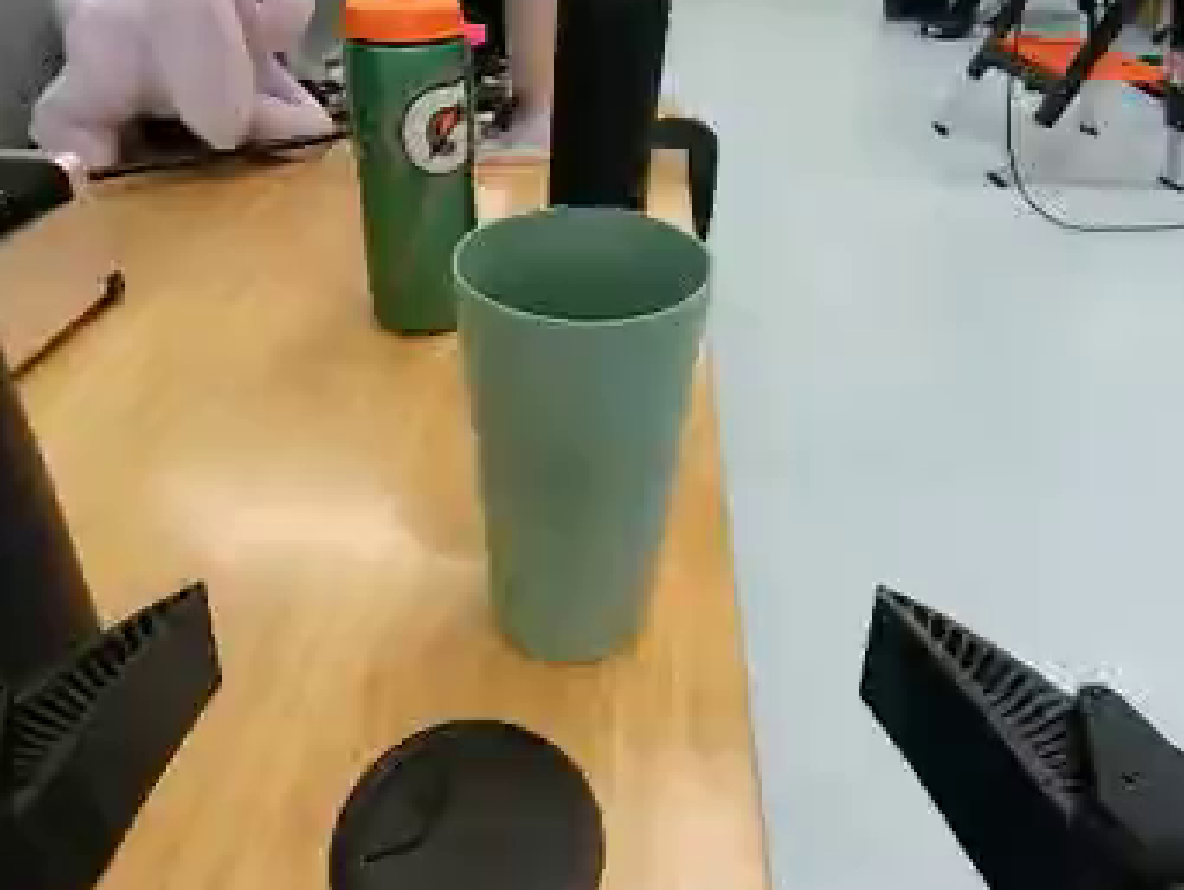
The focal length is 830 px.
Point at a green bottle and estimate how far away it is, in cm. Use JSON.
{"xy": [410, 81], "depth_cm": 47.2}
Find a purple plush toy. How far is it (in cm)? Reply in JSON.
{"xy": [192, 46], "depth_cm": 73.8}
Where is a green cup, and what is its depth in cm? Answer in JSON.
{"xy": [586, 296], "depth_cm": 33.0}
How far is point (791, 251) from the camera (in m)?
2.338
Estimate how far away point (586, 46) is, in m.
0.535
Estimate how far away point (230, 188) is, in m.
0.783
